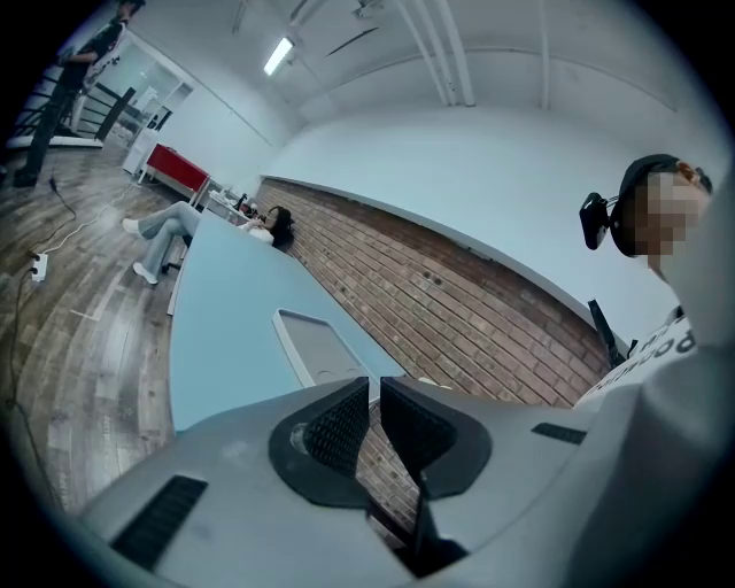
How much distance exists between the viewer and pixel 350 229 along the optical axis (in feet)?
4.087

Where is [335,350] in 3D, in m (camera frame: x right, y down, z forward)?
(-0.104, 0.167, 0.494)

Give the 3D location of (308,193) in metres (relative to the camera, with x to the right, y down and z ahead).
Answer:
(-0.723, -1.168, 1.773)

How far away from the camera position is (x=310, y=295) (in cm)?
82.8

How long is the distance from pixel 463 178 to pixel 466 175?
1.40 inches

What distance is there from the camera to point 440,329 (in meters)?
0.773

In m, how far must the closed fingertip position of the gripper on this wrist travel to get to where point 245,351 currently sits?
0.286

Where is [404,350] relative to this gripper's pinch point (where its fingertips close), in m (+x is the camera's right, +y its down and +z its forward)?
(0.156, 0.222, 0.706)

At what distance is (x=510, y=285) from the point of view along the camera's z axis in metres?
0.676

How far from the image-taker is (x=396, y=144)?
113.9cm

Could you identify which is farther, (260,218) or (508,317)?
(260,218)

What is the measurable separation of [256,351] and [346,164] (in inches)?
66.26

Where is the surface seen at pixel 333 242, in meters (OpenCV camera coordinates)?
(-0.287, -0.397, 1.284)

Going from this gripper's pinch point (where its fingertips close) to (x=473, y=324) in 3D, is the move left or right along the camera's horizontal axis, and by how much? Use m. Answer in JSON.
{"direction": "right", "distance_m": 0.454}

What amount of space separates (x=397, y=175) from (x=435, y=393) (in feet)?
4.148

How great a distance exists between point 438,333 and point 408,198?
76.0 centimetres

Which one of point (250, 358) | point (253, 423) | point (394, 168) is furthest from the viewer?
point (394, 168)

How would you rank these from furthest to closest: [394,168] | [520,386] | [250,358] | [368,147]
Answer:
[368,147], [394,168], [520,386], [250,358]

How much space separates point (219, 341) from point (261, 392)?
11.5cm

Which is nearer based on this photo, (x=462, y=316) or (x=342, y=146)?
(x=462, y=316)

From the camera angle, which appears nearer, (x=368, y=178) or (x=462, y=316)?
(x=462, y=316)

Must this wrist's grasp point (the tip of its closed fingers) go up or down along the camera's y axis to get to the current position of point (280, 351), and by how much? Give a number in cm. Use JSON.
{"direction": "down", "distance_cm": 7.1}

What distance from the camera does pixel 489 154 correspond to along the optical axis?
2.436 ft

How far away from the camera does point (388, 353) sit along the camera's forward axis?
84.8 centimetres

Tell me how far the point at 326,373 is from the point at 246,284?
367 mm

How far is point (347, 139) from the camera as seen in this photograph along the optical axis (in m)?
1.576

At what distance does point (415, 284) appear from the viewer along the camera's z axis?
897 mm
